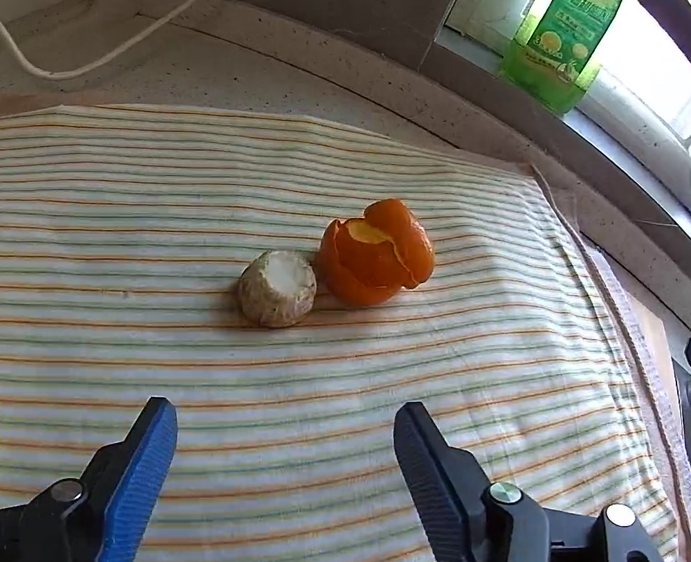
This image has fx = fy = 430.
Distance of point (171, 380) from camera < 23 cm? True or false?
true
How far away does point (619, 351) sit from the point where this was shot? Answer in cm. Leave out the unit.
27.2
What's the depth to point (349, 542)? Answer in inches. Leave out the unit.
5.5
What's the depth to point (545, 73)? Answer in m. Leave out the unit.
0.354
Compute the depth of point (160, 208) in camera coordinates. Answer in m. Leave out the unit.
0.205
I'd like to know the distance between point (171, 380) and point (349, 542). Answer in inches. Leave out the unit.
3.8
